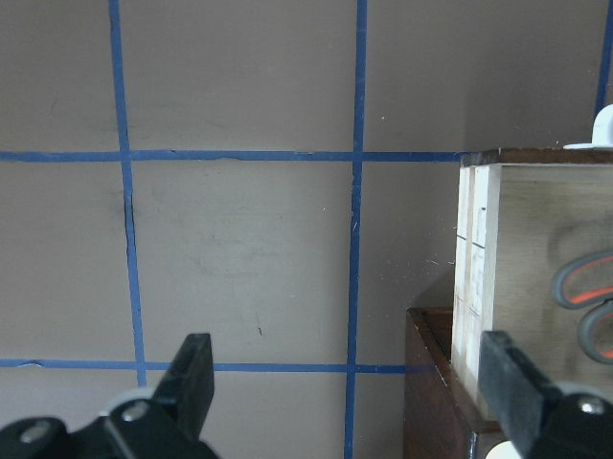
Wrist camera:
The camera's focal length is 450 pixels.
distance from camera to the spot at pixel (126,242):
48 centimetres
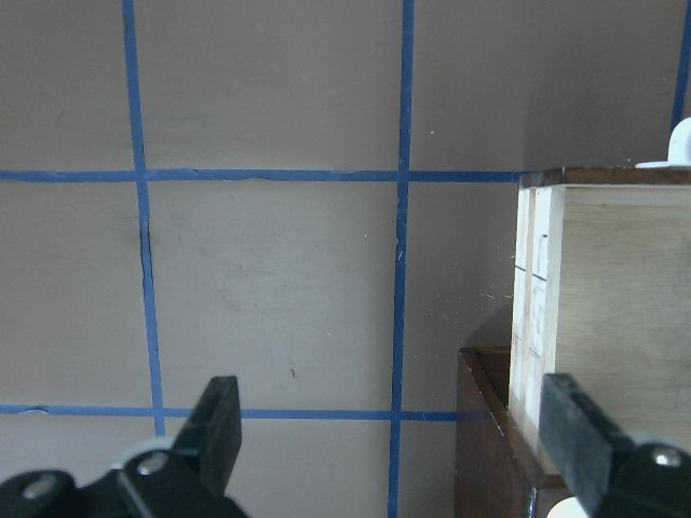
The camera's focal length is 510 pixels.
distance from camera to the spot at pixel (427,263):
47 centimetres
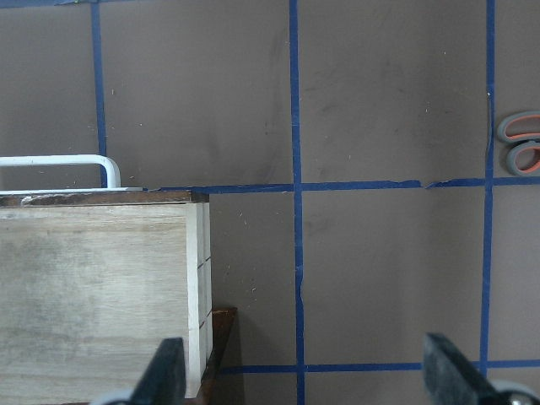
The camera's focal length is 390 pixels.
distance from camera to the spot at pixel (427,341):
14 centimetres
